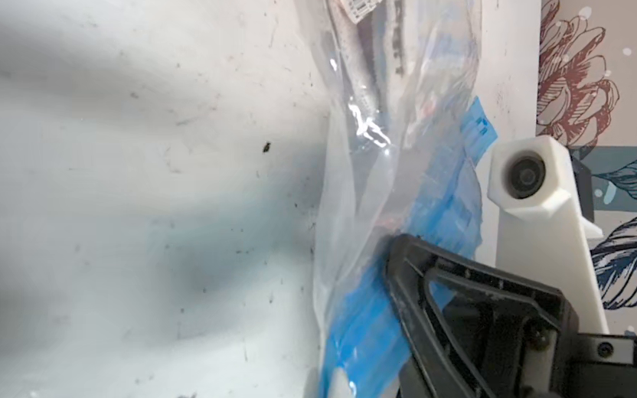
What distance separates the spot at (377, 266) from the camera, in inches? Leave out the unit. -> 6.5
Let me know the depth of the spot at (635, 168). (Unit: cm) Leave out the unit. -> 66.5
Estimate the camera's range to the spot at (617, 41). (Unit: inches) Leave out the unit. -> 27.0
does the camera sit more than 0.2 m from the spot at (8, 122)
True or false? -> false
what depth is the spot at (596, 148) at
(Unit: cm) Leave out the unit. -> 69.5
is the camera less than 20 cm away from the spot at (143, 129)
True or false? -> true
